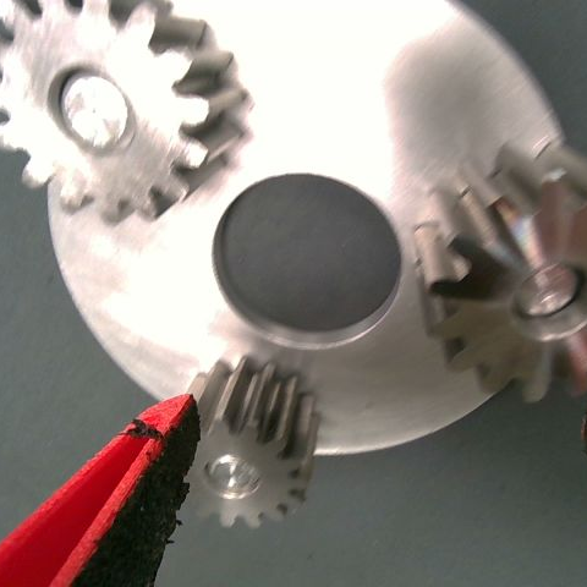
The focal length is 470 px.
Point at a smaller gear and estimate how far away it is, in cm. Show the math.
Position in the image: (252, 465)
Opposite edges: (251, 525), (255, 369)
Span in the image = √((255 - 251)² + (525 - 369)²) = 156 px
Actual span ≈ 4.4 cm
Distance = focal length × actual span / span in the image = 470 × 4.4 / 156 = 13.3 cm
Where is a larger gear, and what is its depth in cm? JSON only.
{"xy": [114, 91], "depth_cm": 8.1}
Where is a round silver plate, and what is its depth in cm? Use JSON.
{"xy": [377, 97], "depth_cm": 10.6}
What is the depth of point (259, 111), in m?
0.108
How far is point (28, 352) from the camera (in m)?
0.157
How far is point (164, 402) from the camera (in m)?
0.095
